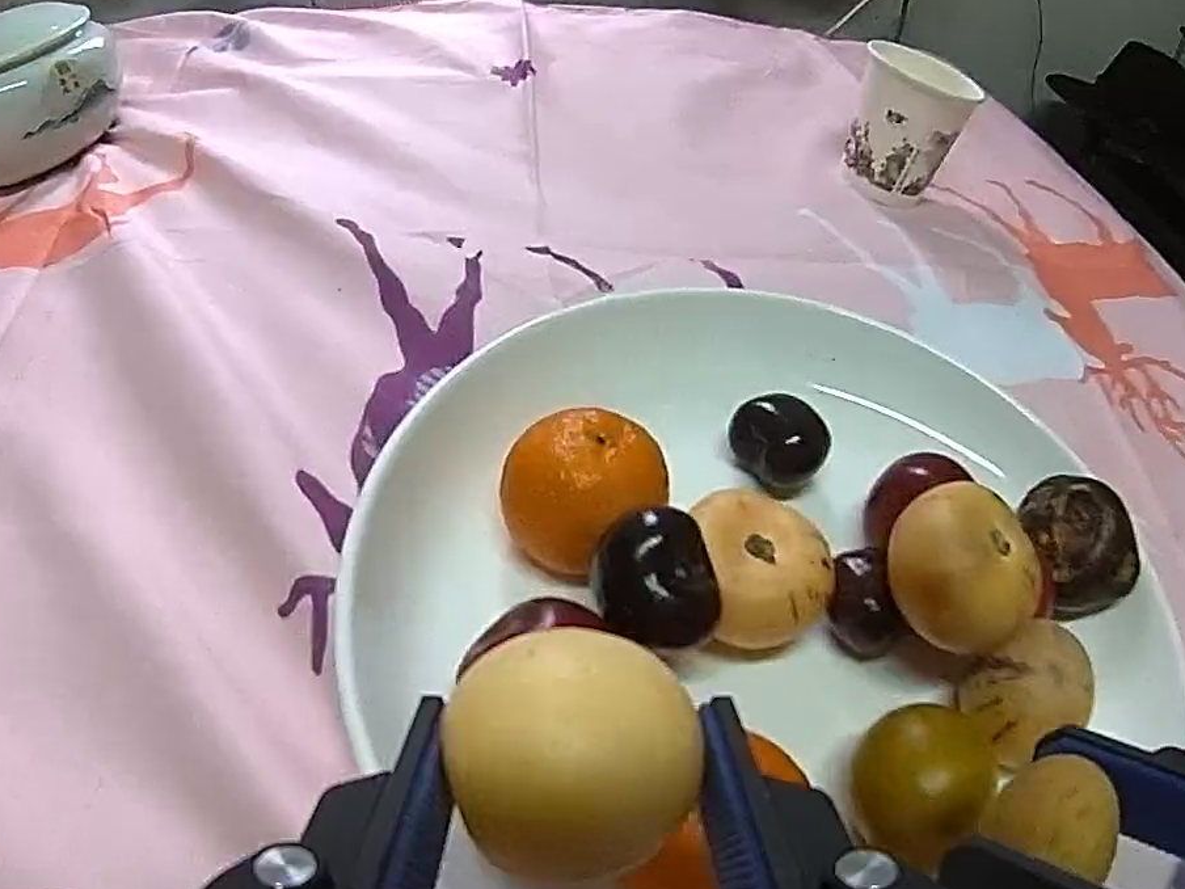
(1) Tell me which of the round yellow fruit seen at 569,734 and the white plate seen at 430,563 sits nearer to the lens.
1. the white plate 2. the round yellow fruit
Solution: 2. the round yellow fruit
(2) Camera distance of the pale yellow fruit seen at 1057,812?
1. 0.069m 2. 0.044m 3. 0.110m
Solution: 3. 0.110m
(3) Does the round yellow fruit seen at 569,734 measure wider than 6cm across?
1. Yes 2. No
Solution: 2. No
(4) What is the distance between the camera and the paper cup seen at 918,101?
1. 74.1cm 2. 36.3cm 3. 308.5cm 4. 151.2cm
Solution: 2. 36.3cm
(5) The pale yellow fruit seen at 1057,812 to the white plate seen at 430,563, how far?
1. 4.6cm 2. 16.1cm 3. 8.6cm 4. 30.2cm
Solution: 2. 16.1cm
